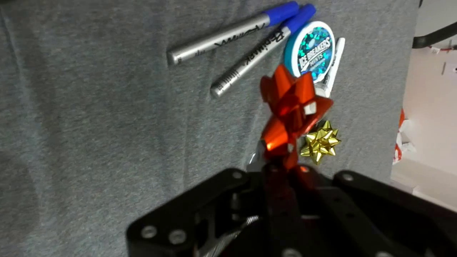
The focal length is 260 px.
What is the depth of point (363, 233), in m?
0.08
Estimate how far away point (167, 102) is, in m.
0.27
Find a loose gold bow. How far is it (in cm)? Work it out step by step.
Pixel: (320, 142)
Edges: (308, 156), (337, 129)
Size in pixels = √((337 - 308)² + (156 - 129)²) = 40 px
Actual size ≈ 6.6 cm
Distance = focal length · actual size / size in pixels = 260 · 6.6 / 40 = 42.9 cm
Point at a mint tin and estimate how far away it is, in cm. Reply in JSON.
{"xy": [314, 51], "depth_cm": 34.7}
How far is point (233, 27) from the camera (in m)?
0.27
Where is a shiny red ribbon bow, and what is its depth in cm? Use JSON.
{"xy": [294, 110], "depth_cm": 12.9}
